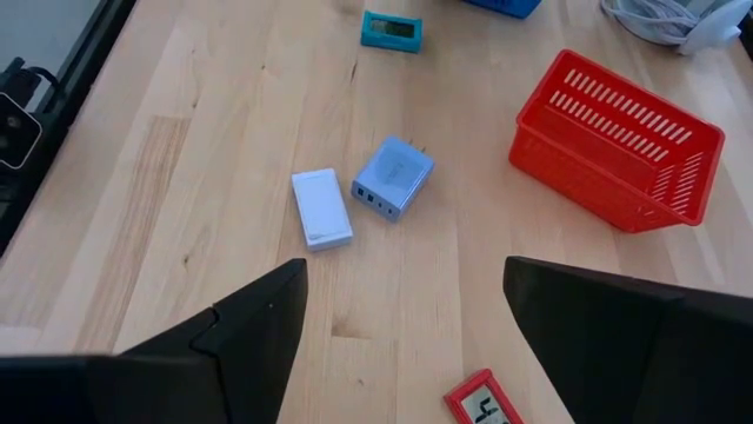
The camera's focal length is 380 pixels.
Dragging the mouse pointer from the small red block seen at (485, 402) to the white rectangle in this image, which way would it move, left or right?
left
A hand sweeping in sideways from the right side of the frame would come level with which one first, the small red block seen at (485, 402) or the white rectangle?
the small red block
